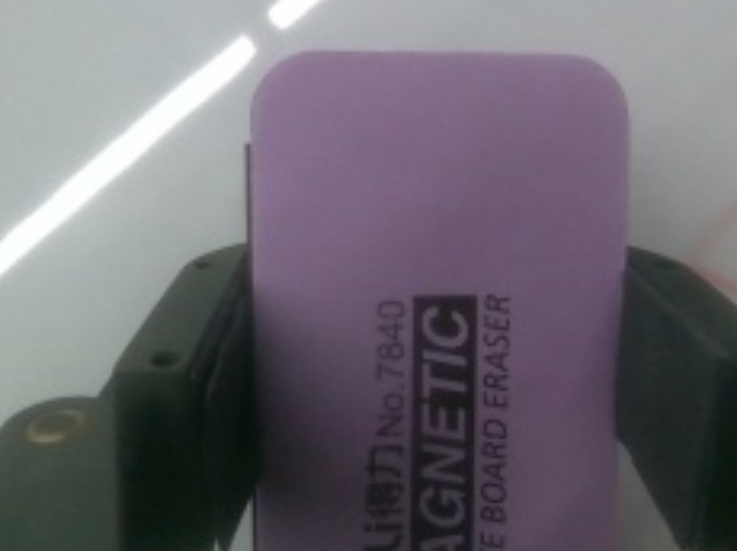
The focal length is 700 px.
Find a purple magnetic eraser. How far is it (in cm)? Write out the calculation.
Pixel: (440, 232)
Opposite edges: (257, 345), (616, 345)
Span in the image = 616 - 257 = 359 px
Actual span: about 4.2 cm
Depth = focal length * actual span / span in the image = 700 * 4.2 / 359 = 8.2 cm
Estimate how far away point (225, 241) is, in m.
0.12
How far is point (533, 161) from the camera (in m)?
0.08
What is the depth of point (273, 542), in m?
0.08
